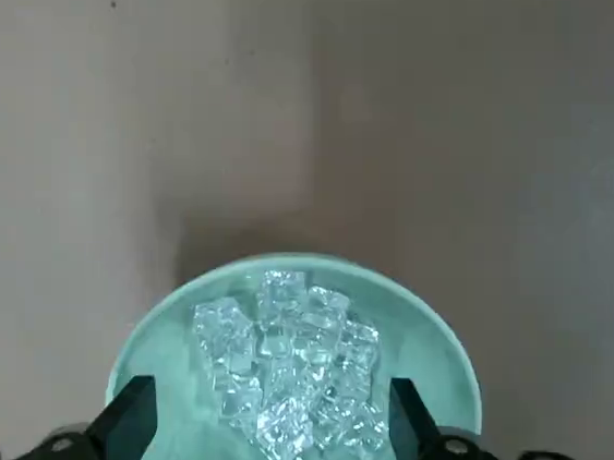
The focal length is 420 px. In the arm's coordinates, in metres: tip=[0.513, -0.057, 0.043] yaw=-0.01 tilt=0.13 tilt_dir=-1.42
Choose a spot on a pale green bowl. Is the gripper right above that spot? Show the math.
Pale green bowl: at (155, 342)
Spot straight below the gripper: (277, 350)
Error right in the picture ≈ -0.046 m
Error up in the picture ≈ 0.013 m
Picture right, in the arm's axes = (cos(yaw), sin(yaw)) = (cos(-0.01), sin(-0.01)) = (1.000, -0.010)
Picture up, in the arm's axes = (-sin(yaw), cos(yaw)) = (0.010, 1.000)
Move = error right × picture right + error up × picture up = -0.046 × (1.000, -0.010) + 0.013 × (0.010, 1.000) = (-0.046, 0.013) m
Target = tip + move = (0.513, -0.057) + (-0.046, 0.013) = (0.467, -0.044) m
Distance to move = √((-0.046)² + 0.013²) = 0.048 m
Lined up (within 0.02 m)? 0.048 ≥ 0.02, so no
